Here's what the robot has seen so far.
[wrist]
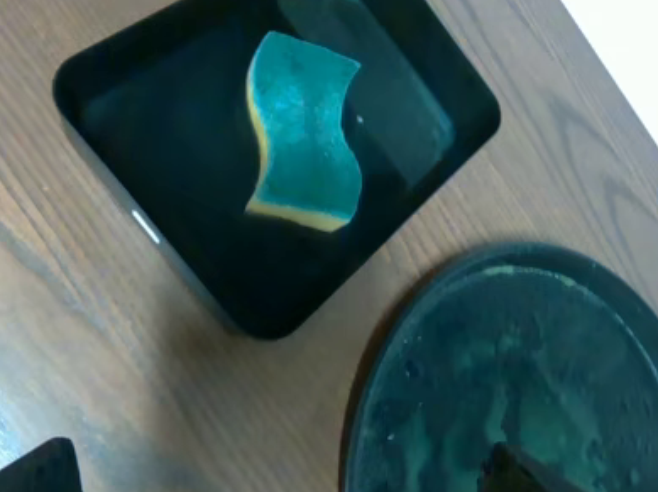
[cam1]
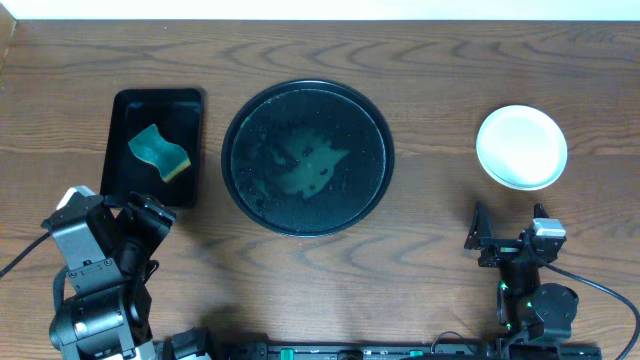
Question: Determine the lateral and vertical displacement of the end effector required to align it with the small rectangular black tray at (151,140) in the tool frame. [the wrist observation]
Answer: left 78 mm, then up 0 mm

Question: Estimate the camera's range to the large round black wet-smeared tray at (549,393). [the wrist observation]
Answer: 413 mm

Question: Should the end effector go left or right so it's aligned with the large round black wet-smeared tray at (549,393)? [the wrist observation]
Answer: right

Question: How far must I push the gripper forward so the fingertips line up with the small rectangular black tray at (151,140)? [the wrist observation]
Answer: 262 mm

